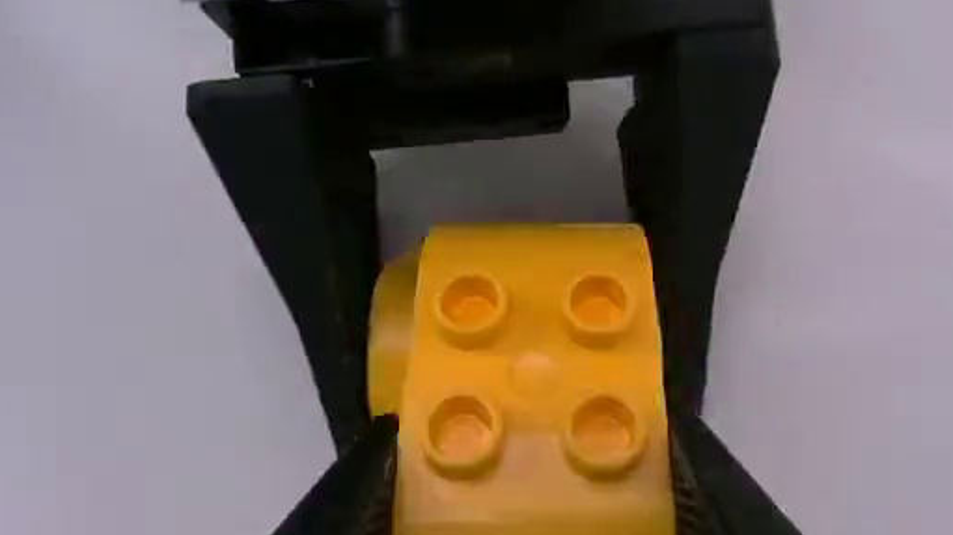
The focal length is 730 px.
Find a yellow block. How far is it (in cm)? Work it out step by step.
Pixel: (536, 504)
Endpoints: (401, 425), (664, 425)
Apparent span = 664 - 401 = 263 px
Actual span ~ 3.1 cm
Distance = focal length * actual span / apparent span = 730 * 3.1 / 263 = 8.6 cm
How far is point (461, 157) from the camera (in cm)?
20.8
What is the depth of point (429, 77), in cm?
14.1
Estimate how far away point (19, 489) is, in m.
0.151
